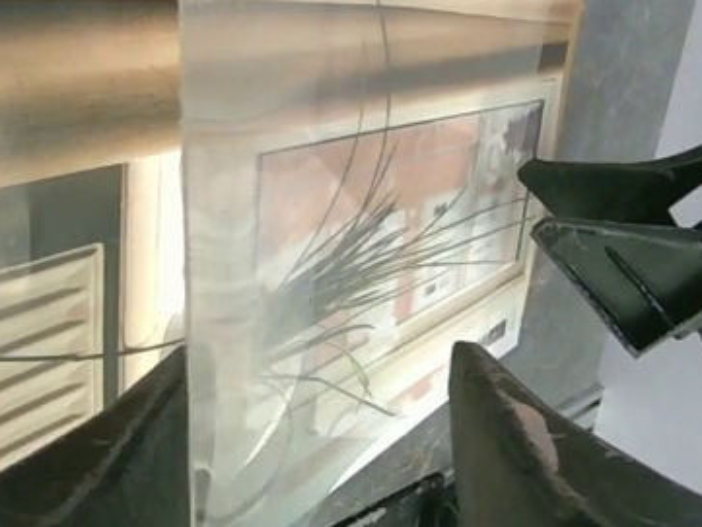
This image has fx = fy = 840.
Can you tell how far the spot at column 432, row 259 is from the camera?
Looks like 42.6 cm.
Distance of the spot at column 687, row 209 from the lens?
It's roughly 51.8 cm from the lens.
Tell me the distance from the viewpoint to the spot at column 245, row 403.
Close to 31.9 cm.
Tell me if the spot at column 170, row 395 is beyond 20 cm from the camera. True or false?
False.
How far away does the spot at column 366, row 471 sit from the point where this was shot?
Approximately 43.3 cm.
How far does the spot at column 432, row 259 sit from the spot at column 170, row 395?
Approximately 32.1 cm.
